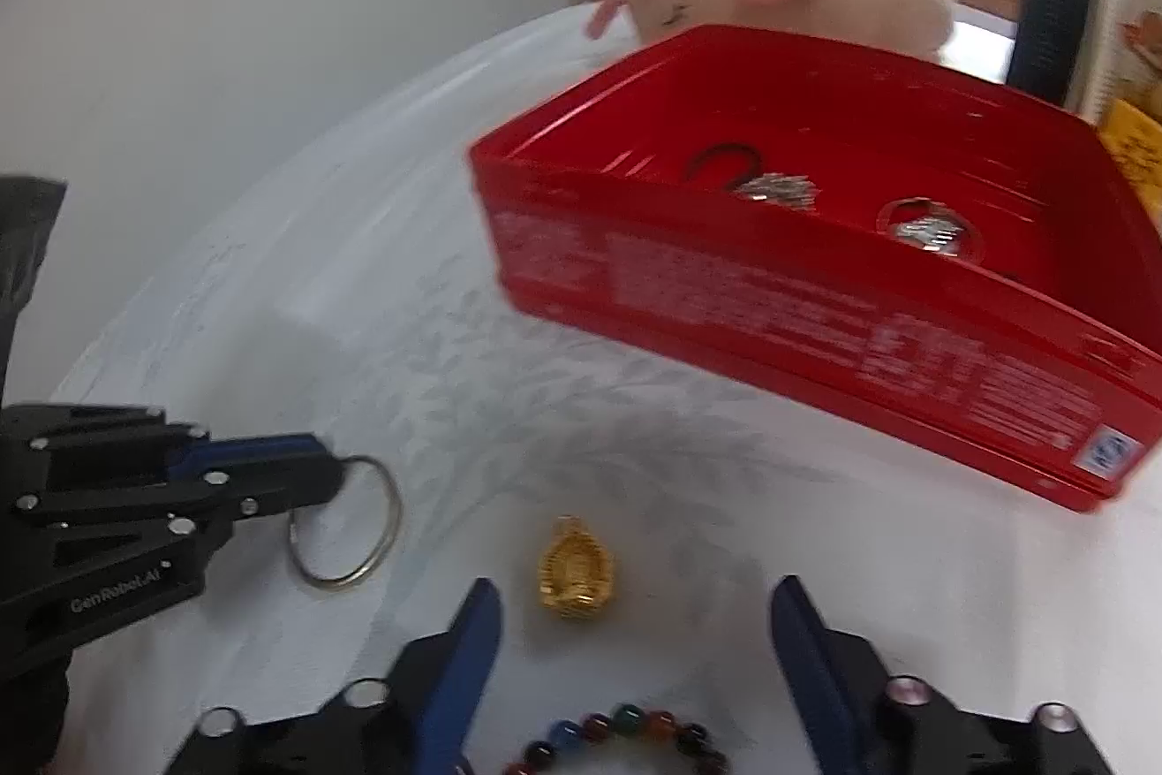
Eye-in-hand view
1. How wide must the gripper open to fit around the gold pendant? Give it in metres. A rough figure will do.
0.02 m
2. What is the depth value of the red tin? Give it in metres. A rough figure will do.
0.14 m
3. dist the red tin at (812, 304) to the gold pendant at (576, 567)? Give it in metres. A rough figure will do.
0.09 m
